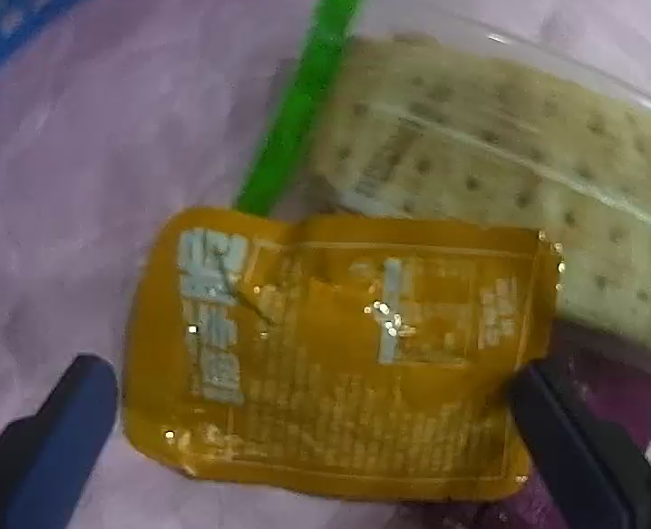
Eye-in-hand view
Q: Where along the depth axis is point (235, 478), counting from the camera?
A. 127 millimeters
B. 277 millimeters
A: A
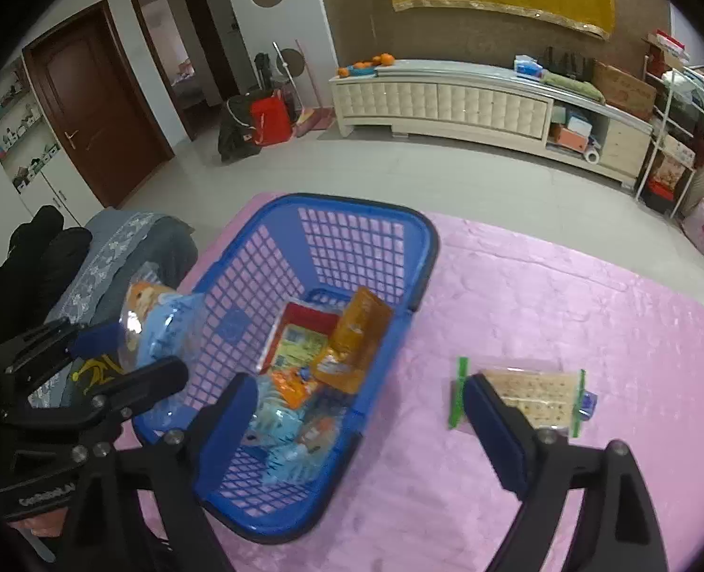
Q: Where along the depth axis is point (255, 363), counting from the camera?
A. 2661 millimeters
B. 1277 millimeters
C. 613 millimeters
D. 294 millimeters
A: D
